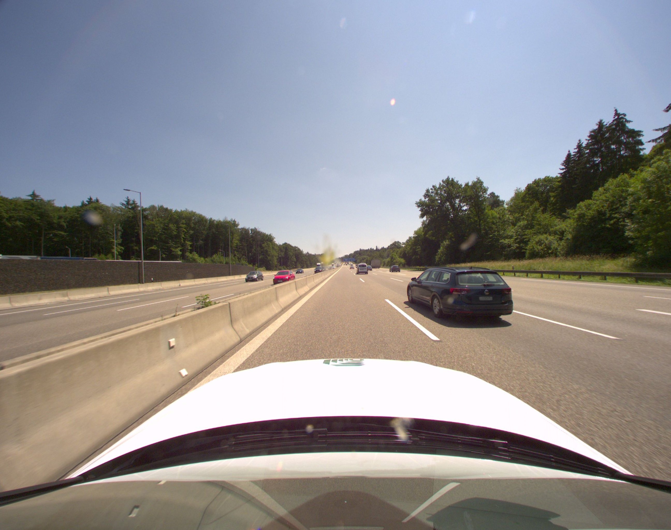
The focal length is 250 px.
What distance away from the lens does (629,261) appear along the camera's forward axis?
21474 millimetres

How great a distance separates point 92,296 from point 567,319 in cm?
3266

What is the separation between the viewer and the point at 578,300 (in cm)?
972

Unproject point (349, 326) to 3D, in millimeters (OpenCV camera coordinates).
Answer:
(233, 1529, 6199)

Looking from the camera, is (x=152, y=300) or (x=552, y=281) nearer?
(x=152, y=300)

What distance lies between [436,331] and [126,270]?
38089 millimetres

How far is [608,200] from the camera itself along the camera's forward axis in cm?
3230

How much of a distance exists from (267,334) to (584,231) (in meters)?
43.6

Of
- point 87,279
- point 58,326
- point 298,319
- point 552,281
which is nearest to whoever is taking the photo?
point 298,319

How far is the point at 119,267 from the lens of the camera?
30033 mm

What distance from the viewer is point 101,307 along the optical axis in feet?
49.6

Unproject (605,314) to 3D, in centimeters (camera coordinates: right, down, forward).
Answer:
(758, 143, 718)

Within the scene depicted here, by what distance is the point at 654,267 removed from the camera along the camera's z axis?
19.6 metres

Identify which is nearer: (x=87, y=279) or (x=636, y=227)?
(x=636, y=227)

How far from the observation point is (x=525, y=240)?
163 feet

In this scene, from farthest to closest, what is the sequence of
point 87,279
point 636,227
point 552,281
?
point 87,279 > point 636,227 > point 552,281

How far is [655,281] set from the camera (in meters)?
17.6

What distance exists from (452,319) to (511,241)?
5548cm

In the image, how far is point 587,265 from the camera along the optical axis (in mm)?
25012

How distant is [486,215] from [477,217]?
6.72 metres

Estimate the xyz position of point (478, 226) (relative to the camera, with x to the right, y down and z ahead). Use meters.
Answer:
(31.20, -8.29, 56.81)

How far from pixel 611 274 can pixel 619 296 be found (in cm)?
1123

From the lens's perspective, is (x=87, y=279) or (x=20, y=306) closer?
(x=20, y=306)
